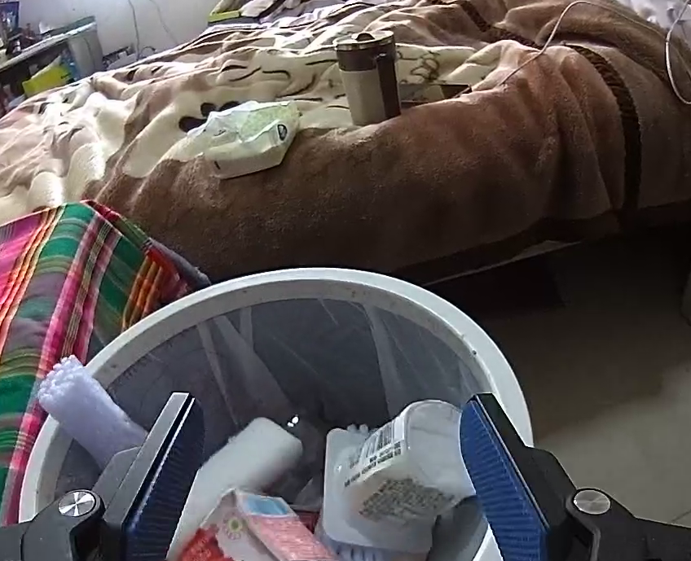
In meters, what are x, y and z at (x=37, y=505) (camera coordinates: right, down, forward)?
(-0.144, 0.106, 0.187)

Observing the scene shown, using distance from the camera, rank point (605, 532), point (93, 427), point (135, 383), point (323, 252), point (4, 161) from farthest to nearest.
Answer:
point (4, 161)
point (323, 252)
point (135, 383)
point (93, 427)
point (605, 532)

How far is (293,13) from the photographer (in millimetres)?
2033

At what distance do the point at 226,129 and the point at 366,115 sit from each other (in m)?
0.186

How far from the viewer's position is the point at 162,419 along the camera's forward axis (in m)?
0.099

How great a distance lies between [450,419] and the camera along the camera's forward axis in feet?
0.683

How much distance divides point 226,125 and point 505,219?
366 millimetres

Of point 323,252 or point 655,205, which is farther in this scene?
point 655,205

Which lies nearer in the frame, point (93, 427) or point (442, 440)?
point (442, 440)

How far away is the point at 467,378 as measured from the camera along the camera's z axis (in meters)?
0.228

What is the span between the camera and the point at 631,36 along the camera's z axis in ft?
2.015

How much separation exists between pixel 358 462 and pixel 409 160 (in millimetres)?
430

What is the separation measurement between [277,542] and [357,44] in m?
0.602

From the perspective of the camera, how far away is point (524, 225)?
0.628 m

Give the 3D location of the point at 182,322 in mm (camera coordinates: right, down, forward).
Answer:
(-96, 25, 287)

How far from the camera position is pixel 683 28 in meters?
0.584

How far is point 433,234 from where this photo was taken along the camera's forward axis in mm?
600

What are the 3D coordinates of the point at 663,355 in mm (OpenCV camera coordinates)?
(568, 132, 760)

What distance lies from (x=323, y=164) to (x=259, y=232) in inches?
4.33

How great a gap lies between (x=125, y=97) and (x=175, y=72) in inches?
5.50

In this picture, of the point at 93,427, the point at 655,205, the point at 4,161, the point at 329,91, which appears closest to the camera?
the point at 93,427

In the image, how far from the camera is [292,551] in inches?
6.98

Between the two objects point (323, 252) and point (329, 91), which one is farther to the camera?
point (329, 91)
